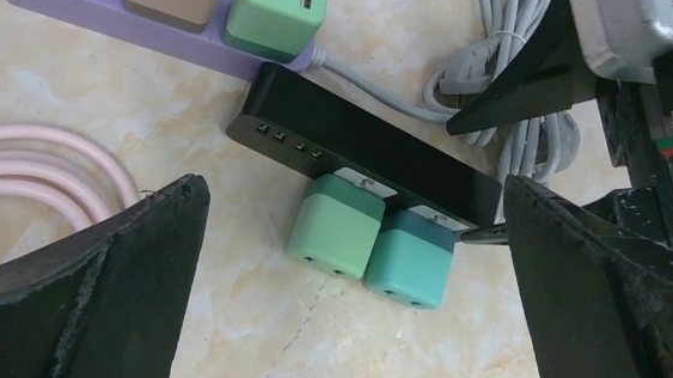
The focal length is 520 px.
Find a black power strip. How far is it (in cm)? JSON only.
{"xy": [298, 123], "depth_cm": 25.5}
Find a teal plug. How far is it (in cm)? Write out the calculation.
Location: (414, 249)
Opposite edges: (398, 301), (426, 219)
Apparent span = sqrt((426 - 398)**2 + (301 - 219)**2) = 87 px
Physical span ~ 4.7 cm
Depth = focal length * physical span / apparent span = 520 * 4.7 / 87 = 28.1 cm
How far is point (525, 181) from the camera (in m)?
0.135
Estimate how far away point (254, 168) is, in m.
0.289
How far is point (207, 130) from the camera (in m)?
0.283
